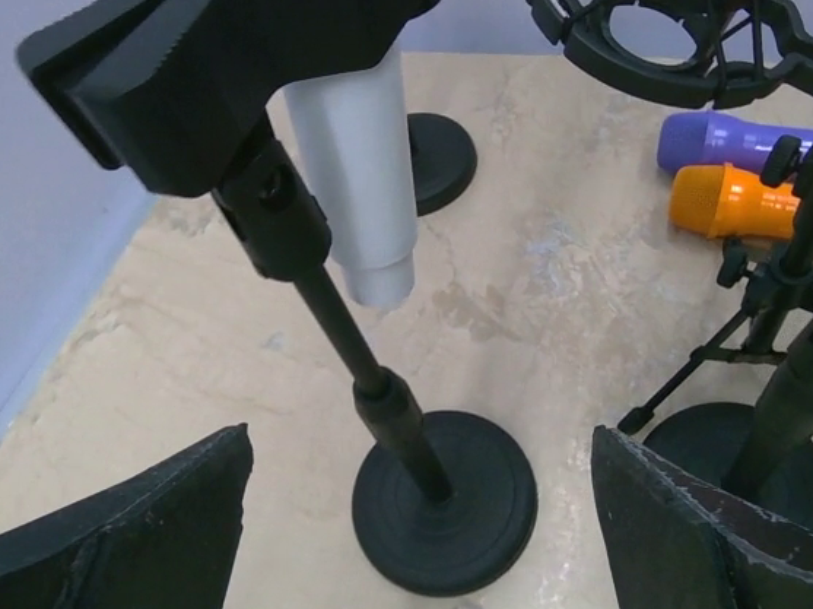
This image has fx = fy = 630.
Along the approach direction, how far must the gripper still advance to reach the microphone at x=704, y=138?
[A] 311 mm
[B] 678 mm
[A] 311 mm
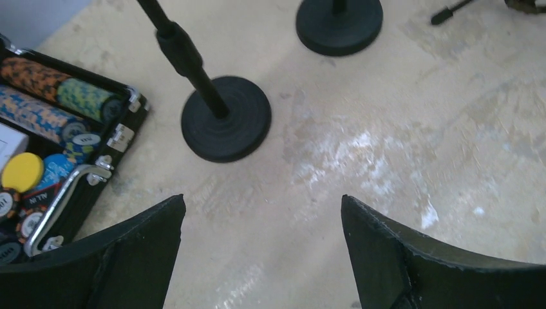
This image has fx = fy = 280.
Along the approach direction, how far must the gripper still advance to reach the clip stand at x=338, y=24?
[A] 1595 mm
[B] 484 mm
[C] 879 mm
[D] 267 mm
[D] 267 mm
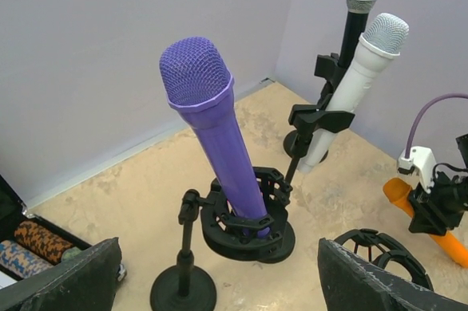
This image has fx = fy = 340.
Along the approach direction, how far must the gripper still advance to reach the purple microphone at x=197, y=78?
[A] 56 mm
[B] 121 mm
[B] 121 mm
